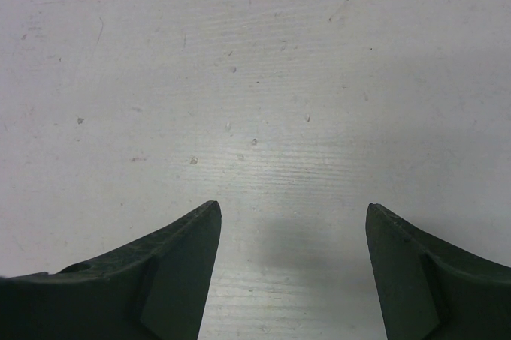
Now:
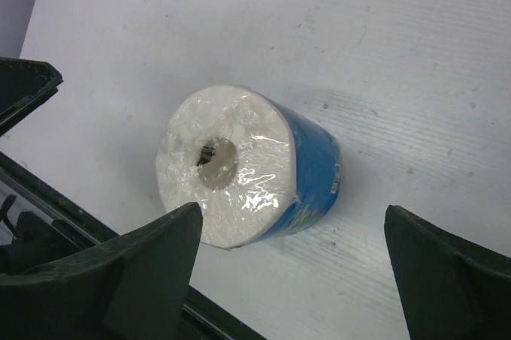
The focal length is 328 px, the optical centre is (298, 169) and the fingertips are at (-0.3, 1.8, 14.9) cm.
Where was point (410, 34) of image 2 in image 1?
[151, 15]
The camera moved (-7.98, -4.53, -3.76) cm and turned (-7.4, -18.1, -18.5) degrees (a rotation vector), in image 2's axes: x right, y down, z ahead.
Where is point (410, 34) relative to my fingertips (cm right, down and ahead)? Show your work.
Match in image 1: (151, 15)
Lens distortion: small
With the camera's turn undone = (151, 15) rotated by (7.4, 18.1, 18.5) degrees = (317, -52)
Parallax in x = 317 − 410 = -93 px
Pixels from centre = 317 − 298 = 19 px
Depth = (focal length × move right − pixels from centre × move ahead) / parallax = (328 × (-7.98) − 19 × (-3.76)) / (-93) = (-2617.44 − (-71.44)) / (-93) = -2546 / (-93) = 27.4 cm
Right of the camera = (x − centre x) × depth / focal length = (410 − 298) × 27.4 / 328 = 9.4 cm
Down from the camera = (y − centre y) × depth / focal length = (34 − 169) × 27.4 / 328 = -11.3 cm
From the fingertips = (right, down, depth) − fingertips = (9.4, -11.3, 27.4) − (-0.3, 1.8, 14.9) = (9.7, -13.1, 12.5) cm
Would the fingertips close on that exact spot? no
